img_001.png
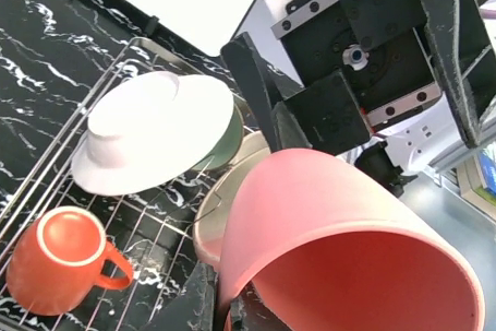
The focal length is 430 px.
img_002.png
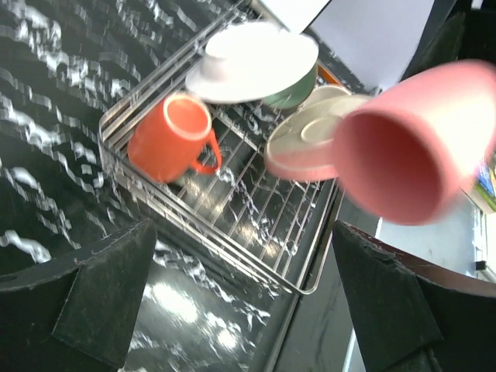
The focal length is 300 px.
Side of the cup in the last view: left.
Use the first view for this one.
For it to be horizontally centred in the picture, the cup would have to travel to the left.
